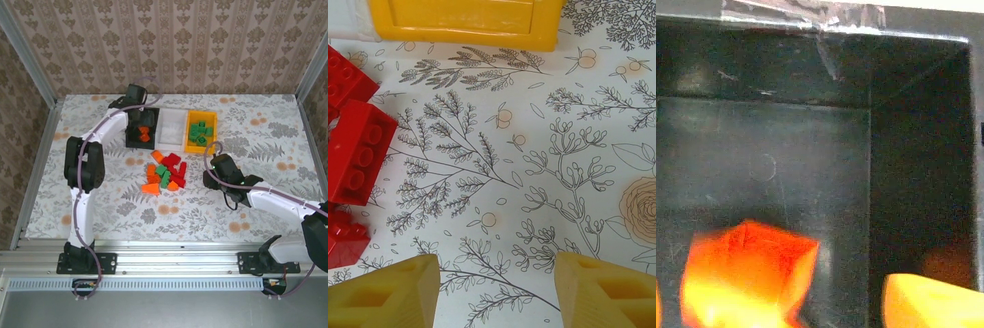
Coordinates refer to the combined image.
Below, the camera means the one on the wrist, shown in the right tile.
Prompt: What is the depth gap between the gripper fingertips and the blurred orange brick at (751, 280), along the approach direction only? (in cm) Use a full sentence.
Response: In the gripper's forward direction, the gap from the tips to the blurred orange brick at (751, 280) measures 2.8 centimeters.

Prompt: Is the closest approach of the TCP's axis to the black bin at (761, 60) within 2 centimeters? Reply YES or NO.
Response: NO

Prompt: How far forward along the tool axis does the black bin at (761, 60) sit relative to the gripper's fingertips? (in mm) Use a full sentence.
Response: The approach-axis offset between the TCP and the black bin at (761, 60) is 55 millimeters.

